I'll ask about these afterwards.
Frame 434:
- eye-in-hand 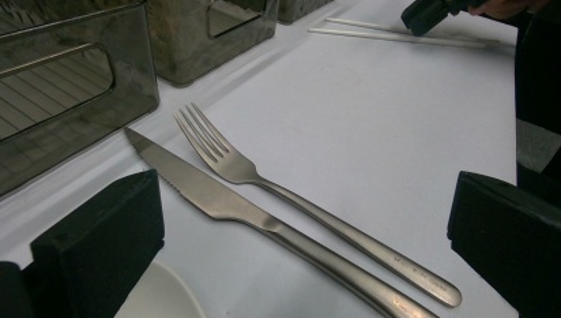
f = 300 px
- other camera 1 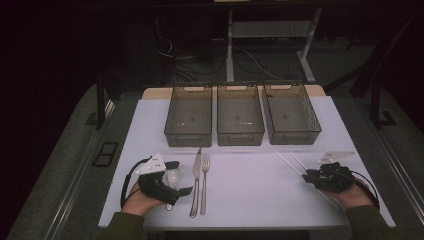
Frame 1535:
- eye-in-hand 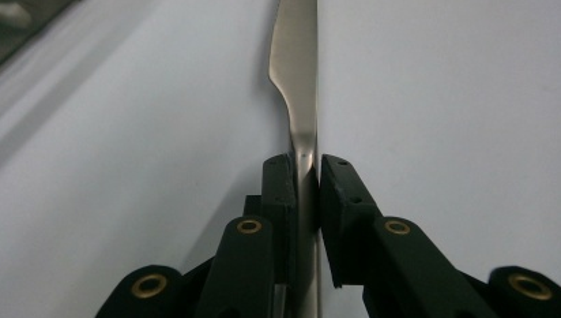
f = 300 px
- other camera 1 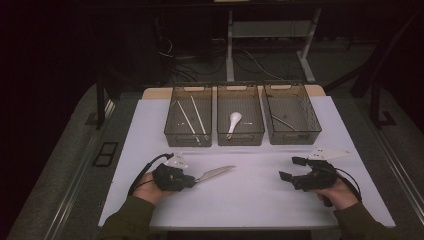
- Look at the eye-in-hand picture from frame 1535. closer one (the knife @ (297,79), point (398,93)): The knife @ (297,79).
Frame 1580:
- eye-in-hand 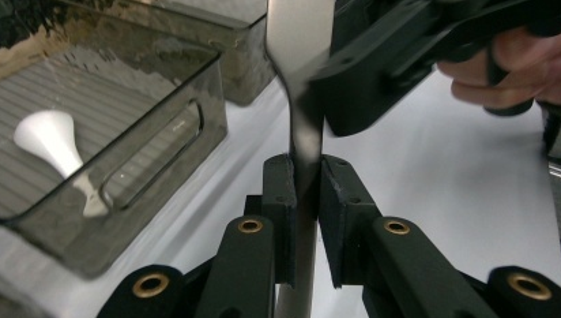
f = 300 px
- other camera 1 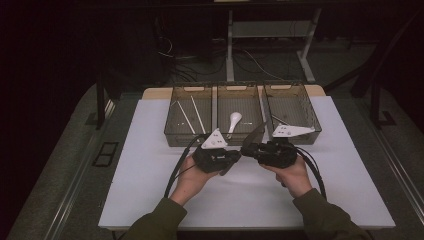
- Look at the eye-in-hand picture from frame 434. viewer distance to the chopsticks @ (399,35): 0.389 m.
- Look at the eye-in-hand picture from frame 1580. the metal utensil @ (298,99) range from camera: 0.088 m.
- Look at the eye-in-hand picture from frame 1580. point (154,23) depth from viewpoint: 0.258 m.
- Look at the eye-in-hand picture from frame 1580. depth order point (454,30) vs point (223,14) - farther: Point (223,14).
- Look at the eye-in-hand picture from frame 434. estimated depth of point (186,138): 0.209 m.
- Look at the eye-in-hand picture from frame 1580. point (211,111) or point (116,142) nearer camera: Point (116,142).
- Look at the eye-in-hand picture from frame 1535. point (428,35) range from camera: 0.156 m.
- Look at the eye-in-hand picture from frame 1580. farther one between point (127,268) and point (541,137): Point (541,137).
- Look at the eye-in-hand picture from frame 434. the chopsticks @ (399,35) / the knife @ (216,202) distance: 0.347 m.
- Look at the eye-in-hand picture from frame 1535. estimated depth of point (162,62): 0.135 m.
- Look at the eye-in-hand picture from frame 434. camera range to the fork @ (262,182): 0.189 m.
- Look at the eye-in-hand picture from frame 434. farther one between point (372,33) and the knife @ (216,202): Point (372,33).
